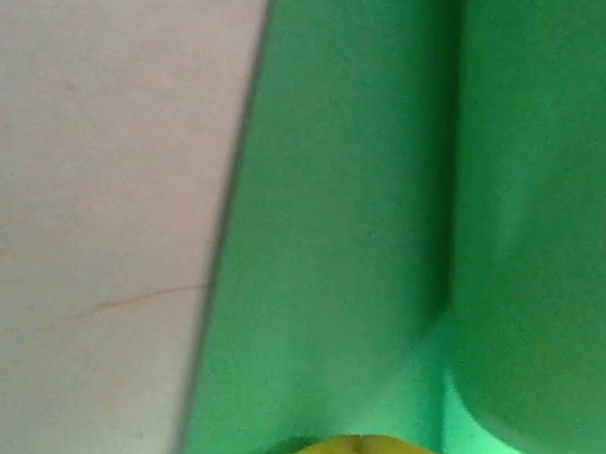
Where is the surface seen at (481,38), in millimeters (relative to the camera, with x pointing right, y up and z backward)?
(23, 24, -77)

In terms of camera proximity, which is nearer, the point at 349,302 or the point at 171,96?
the point at 171,96

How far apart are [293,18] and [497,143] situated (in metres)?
0.030

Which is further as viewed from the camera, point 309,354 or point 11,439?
point 309,354

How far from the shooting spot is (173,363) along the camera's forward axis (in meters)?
0.078

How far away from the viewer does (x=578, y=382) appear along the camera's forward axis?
2.96 inches

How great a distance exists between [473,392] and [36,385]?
2.30 inches

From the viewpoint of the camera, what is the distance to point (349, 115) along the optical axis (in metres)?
0.084

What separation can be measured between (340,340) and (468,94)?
4.0cm

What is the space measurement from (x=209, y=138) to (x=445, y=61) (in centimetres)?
4.1

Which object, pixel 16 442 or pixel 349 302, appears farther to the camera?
pixel 349 302

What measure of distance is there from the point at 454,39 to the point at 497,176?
1.07 inches

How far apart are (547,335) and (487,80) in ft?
0.109

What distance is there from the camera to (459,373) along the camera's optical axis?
0.308 feet

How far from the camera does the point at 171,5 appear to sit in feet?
0.220

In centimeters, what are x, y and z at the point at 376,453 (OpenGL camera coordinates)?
(1.0, -3.1, -8.2)

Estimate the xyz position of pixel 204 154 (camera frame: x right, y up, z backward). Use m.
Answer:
(-0.011, 0.009, -0.074)

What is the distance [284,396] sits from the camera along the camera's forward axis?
0.089m

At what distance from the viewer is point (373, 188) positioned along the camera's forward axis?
90 millimetres

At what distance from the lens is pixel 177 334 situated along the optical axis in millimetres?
77

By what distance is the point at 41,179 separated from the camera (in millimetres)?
63
